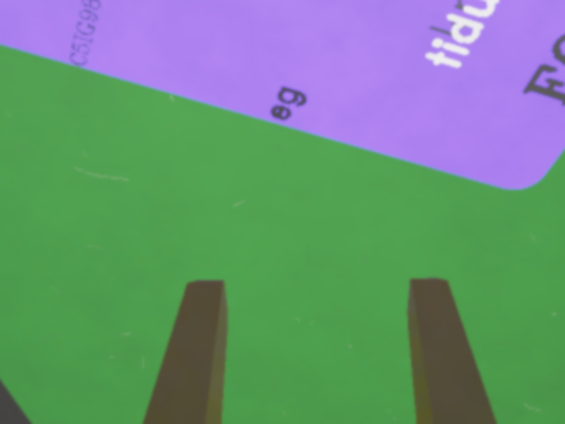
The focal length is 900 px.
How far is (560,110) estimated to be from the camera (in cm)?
47.5

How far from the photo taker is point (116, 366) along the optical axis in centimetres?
66.0

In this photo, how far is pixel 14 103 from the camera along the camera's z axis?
1.602 ft

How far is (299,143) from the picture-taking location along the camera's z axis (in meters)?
0.501

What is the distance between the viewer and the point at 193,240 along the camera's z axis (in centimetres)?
56.1
